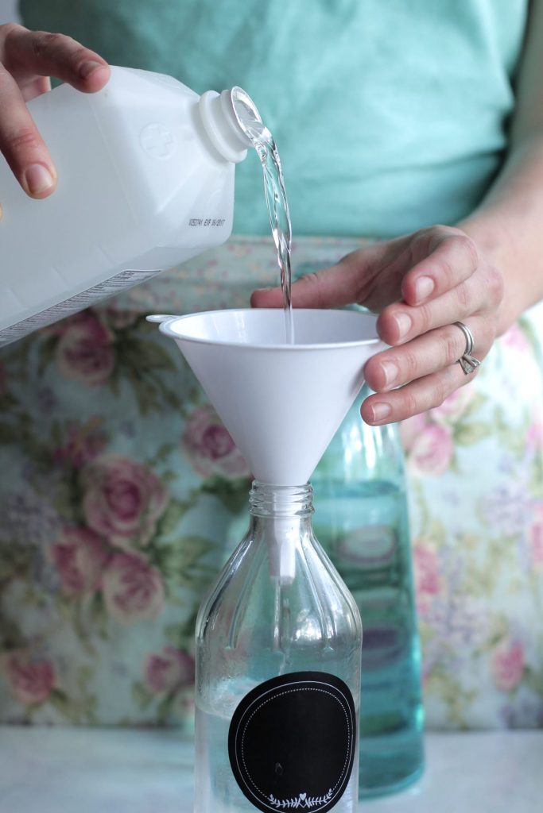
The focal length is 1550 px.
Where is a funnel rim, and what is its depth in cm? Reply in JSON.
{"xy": [261, 345], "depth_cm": 57.9}
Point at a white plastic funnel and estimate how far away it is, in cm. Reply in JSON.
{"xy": [278, 379], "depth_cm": 59.5}
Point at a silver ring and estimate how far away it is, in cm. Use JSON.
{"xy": [467, 354], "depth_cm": 67.4}
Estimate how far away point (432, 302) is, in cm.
64.0
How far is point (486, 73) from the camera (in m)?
0.82
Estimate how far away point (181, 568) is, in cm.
82.4
